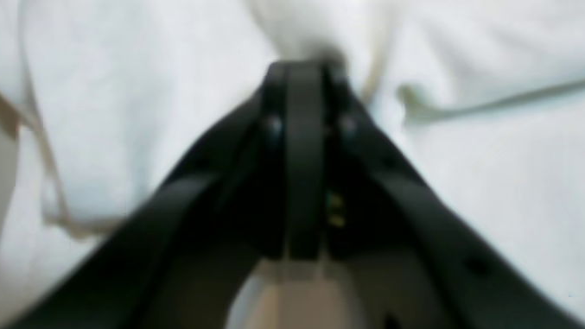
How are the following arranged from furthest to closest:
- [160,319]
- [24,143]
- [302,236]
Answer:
[24,143] > [302,236] > [160,319]

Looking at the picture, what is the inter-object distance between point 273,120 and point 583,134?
0.234ft

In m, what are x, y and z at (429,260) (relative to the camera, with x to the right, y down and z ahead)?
(0.019, 0.013, 0.067)

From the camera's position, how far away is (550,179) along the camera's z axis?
0.351 ft

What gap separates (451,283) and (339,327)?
0.061 metres

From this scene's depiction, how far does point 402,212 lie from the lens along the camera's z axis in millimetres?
75

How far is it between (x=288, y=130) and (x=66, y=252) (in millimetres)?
91

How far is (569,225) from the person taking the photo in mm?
104

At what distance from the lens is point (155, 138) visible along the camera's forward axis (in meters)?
0.132

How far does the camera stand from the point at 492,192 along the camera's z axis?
11.1 centimetres

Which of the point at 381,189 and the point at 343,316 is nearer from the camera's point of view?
the point at 381,189

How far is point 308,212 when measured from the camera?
99mm

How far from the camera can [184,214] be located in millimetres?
76

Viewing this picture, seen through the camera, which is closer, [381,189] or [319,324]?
[381,189]

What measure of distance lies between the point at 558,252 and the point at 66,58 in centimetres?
13.7

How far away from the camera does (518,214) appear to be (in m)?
0.108

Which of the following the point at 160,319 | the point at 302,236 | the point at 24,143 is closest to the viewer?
the point at 160,319

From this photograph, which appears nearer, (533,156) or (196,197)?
(196,197)

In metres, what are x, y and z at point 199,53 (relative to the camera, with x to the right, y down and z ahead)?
(-0.027, -0.032, 0.134)

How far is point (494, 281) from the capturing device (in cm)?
6.3

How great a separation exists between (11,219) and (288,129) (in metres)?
0.112

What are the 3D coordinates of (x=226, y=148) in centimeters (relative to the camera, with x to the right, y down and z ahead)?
(-1.3, -0.3, 9.2)

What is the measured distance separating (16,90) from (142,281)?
0.367 ft
